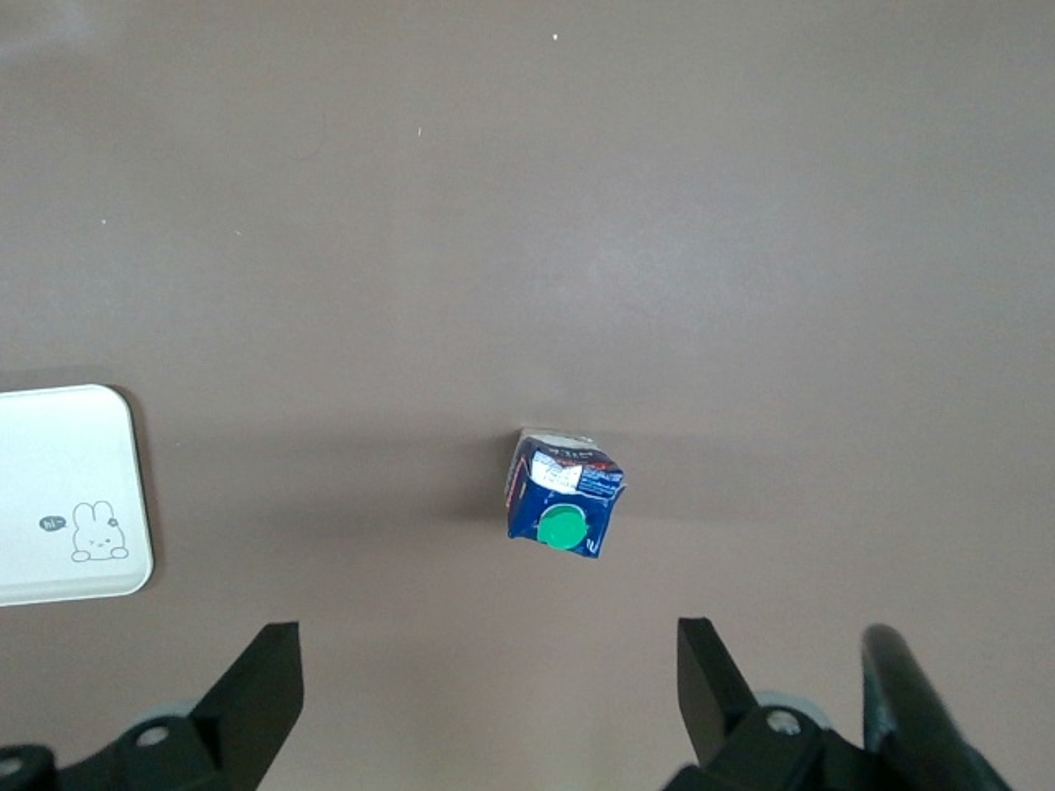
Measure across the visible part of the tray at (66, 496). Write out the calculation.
Real size ≈ 22.3 cm
Edges: (60, 387), (79, 599)
Size in the image = √((79 − 60)² + (599 − 387)²) = 213 px
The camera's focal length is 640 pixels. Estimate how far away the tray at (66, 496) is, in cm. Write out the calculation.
Depth = focal length × real size ÷ size in the image = 640 × 22.3 ÷ 213 = 67.0 cm
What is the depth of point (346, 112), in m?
0.62
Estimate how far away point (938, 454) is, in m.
0.64
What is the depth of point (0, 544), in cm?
66.0
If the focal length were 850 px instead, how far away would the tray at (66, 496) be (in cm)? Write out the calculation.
Depth = focal length × real size ÷ size in the image = 850 × 22.3 ÷ 213 = 89.0 cm
